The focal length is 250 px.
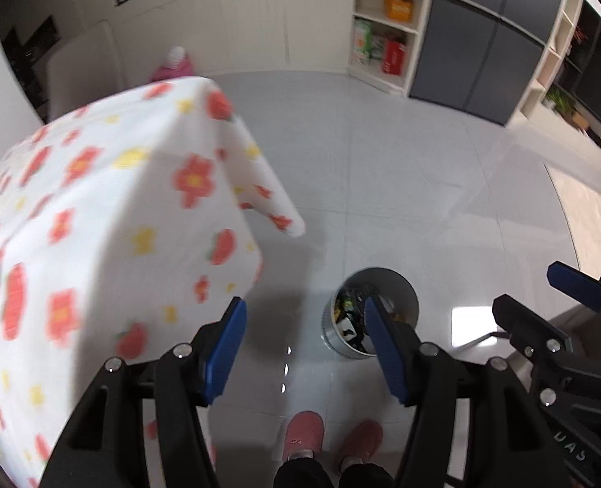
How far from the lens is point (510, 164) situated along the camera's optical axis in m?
1.10

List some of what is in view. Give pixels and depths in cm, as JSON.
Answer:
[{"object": "white floral cloth", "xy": [99, 220], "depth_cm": 13.2}, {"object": "round grey bin", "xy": [404, 287], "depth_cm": 59.1}]

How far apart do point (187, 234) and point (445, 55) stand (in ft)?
5.32

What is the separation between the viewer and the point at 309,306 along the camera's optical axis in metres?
0.83

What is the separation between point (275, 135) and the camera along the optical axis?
1182mm

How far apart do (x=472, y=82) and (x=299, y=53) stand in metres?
1.17

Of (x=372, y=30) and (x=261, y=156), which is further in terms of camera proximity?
(x=372, y=30)

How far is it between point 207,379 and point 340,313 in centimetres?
71.1

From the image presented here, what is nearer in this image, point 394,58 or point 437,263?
point 437,263

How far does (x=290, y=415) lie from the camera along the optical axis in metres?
0.67

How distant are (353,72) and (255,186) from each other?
5.130 ft

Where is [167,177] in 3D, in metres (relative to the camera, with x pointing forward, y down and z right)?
(0.181, -0.055, -0.110)

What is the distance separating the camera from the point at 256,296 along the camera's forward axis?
845mm

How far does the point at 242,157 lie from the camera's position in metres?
0.32

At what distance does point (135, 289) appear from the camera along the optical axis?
0.16m

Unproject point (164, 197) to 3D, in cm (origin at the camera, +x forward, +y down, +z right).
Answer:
(18.3, -3.8, -11.2)

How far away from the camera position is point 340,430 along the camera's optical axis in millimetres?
644

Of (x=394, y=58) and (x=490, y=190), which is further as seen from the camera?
(x=394, y=58)
